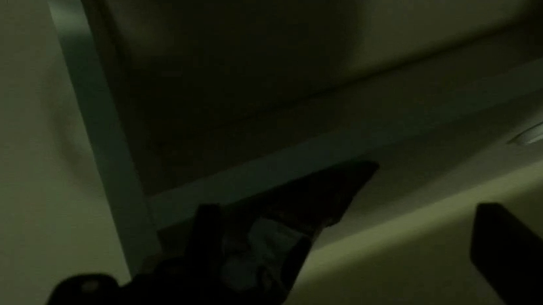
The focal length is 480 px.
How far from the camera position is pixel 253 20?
1.370 feet

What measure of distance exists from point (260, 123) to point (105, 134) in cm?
43.3

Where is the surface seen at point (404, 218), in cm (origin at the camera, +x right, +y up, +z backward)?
(16.1, -8.0, -59.2)

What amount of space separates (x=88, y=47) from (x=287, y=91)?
0.41 metres

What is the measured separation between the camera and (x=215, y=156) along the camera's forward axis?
591mm

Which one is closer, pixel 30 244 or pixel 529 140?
pixel 529 140

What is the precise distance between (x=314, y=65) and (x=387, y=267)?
252 mm

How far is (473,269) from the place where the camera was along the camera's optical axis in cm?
57.5

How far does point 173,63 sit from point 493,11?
0.41 m

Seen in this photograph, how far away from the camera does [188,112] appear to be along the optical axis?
53.4cm

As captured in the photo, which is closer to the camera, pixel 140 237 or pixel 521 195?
pixel 140 237

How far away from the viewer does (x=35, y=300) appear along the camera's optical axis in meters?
0.53

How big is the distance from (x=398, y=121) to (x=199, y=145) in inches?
16.57

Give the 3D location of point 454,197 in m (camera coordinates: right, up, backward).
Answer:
(0.225, -0.055, -0.600)

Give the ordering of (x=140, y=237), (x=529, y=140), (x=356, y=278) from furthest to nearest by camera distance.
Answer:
(x=356, y=278) > (x=529, y=140) > (x=140, y=237)

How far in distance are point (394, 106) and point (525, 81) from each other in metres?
0.43

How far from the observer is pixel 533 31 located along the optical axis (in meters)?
0.69

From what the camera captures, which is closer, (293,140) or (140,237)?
(140,237)

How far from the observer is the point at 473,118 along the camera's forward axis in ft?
0.69

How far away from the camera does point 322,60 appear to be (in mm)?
547

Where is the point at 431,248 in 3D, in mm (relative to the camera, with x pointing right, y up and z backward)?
(192, -115, -582)

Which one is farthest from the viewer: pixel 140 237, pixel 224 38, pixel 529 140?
pixel 224 38

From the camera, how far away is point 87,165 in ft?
1.75
